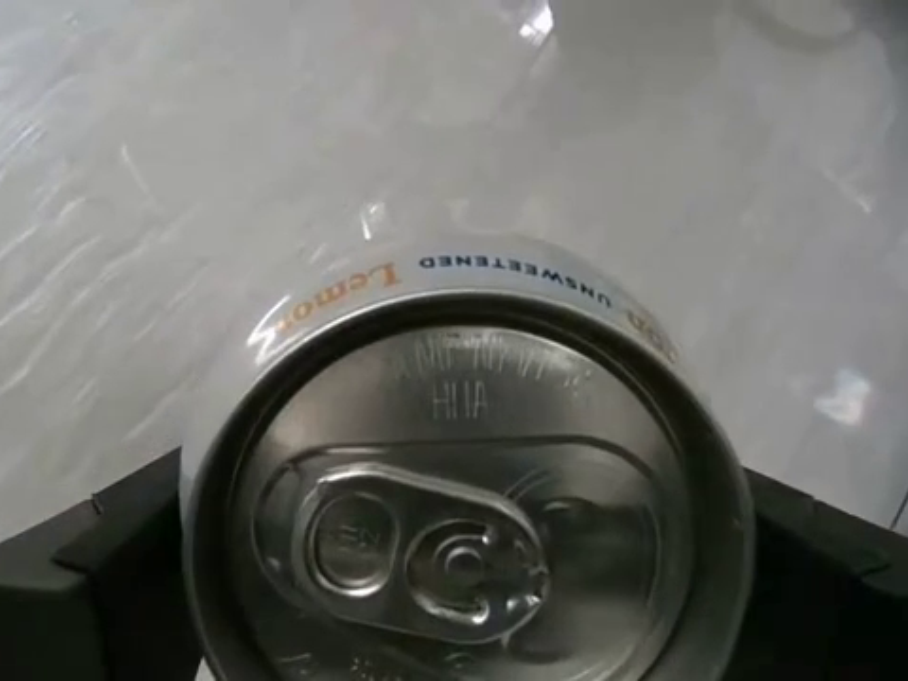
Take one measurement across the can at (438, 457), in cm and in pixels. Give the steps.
Physical span ≈ 6.7 cm
Edge pixels: (182, 457), (736, 457)
Span in pixels = 736 − 182 = 554 px
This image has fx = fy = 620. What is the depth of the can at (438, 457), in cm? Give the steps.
Distance = focal length × physical span ÷ span in pixels = 620 × 6.7 ÷ 554 = 7.5 cm
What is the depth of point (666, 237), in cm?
22.0
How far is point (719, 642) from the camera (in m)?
0.07
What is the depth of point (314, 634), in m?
0.08
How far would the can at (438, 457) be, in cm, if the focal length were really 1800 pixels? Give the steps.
Distance = focal length × physical span ÷ span in pixels = 1800 × 6.7 ÷ 554 = 21.8 cm
